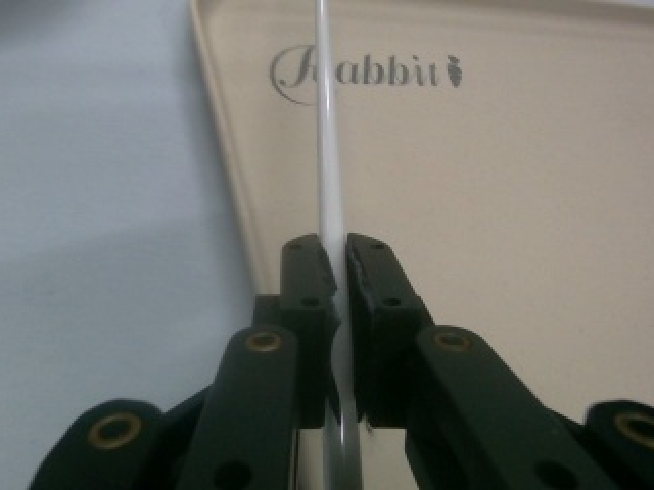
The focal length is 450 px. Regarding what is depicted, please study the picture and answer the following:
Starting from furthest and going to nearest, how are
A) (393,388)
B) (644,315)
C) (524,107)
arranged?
(524,107)
(644,315)
(393,388)

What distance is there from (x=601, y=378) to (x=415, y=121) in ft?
0.416

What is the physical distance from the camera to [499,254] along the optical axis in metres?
0.185

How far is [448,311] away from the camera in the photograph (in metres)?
0.164

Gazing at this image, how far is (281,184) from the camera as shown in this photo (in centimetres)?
15.6

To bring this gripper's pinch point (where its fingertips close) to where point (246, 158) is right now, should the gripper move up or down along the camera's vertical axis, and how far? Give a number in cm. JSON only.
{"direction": "up", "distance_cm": 3.8}

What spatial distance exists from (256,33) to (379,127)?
63mm

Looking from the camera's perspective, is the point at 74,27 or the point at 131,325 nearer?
the point at 131,325

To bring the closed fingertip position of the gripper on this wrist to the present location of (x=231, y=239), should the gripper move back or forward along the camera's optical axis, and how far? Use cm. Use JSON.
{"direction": "forward", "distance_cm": 3.0}

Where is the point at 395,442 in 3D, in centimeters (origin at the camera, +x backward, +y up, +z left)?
(-13.4, -5.9, -2.0)

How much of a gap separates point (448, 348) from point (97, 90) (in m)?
0.140

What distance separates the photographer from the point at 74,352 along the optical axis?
0.373 ft

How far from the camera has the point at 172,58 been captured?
0.531 feet

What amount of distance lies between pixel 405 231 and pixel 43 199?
0.122 meters

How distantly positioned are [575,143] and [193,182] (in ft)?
0.633

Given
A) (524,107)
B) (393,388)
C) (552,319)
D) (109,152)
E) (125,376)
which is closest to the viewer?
(393,388)

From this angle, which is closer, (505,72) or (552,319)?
(552,319)

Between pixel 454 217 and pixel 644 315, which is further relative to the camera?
pixel 644 315

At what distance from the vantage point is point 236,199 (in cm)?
14.3

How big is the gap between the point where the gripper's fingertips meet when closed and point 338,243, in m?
0.009

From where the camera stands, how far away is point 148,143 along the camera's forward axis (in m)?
0.145

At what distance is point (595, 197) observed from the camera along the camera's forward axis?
0.732 ft

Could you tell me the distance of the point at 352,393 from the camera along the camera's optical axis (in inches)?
3.40

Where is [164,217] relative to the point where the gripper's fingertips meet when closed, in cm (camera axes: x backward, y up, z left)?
(-2.4, 1.6, 5.2)

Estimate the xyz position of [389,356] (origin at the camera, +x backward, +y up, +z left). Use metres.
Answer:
(-0.077, -0.019, -0.010)

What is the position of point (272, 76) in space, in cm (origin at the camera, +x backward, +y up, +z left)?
(-17.4, 6.7, 2.2)

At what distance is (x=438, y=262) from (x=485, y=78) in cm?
11.1
